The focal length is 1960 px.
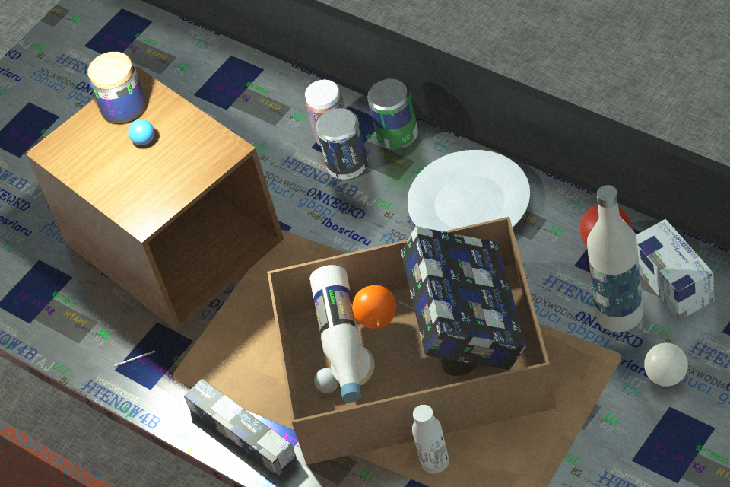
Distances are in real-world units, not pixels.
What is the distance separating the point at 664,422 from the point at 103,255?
982 mm

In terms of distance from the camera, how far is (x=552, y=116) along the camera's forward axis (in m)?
3.30

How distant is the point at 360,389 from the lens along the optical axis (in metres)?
3.13

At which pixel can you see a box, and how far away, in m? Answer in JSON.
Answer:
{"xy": [240, 427], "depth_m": 3.078}

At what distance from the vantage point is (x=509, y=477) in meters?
2.99

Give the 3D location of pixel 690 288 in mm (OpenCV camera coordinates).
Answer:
(509, 71, 3072)

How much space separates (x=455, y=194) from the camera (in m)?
3.35

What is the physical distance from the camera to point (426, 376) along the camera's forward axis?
3.13 metres

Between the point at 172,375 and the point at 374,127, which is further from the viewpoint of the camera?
the point at 374,127

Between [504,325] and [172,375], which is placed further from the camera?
[172,375]

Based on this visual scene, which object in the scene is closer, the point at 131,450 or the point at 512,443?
the point at 512,443

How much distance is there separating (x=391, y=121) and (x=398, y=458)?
0.64 metres

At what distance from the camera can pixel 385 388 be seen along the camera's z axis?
10.253ft

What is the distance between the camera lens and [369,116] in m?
3.50

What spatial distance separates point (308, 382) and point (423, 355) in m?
0.19

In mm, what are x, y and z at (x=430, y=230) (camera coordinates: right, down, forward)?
(104, -21, 3094)

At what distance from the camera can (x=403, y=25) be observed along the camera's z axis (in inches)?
187.40

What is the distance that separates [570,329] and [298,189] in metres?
0.57
